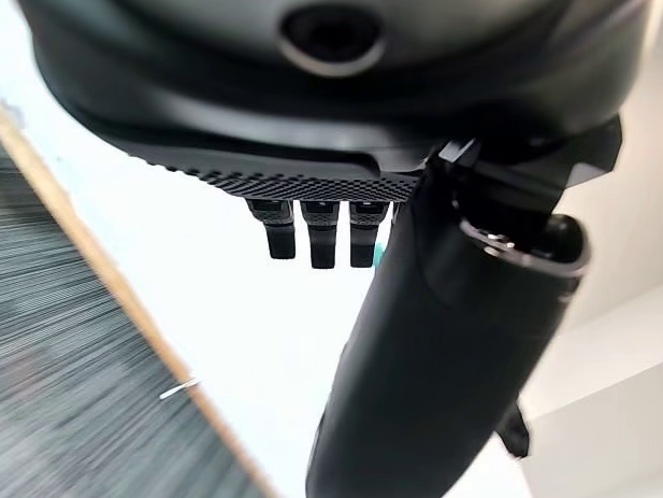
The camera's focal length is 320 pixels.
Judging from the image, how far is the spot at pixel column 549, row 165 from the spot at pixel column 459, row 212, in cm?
From the spot at pixel column 549, row 165 to the spot at pixel column 459, row 212 it is 1.7 centimetres.

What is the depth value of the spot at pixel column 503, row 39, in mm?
Along the camera's viewing axis, the spot at pixel column 503, row 39 is 41 millimetres out.

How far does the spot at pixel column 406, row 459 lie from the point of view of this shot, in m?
The spot at pixel column 406, row 459 has a depth from the camera of 0.071 metres.

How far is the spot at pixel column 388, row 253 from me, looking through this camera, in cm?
The spot at pixel column 388, row 253 appears at a camera distance of 6.7 centimetres.

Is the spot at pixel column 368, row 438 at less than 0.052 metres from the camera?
No

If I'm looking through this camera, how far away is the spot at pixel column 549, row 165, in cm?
Along the camera's viewing axis, the spot at pixel column 549, row 165 is 5.4 centimetres out.

